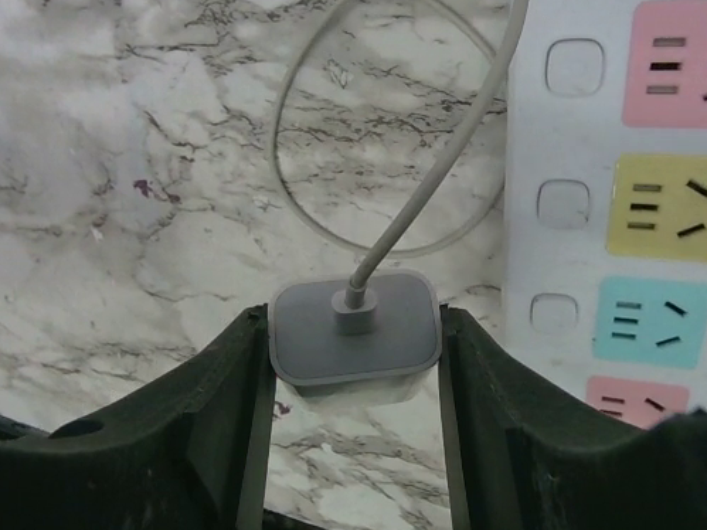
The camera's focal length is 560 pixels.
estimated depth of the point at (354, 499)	0.327 m.
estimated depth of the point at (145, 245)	0.284 m.
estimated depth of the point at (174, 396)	0.089 m.
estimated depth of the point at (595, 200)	0.168 m.
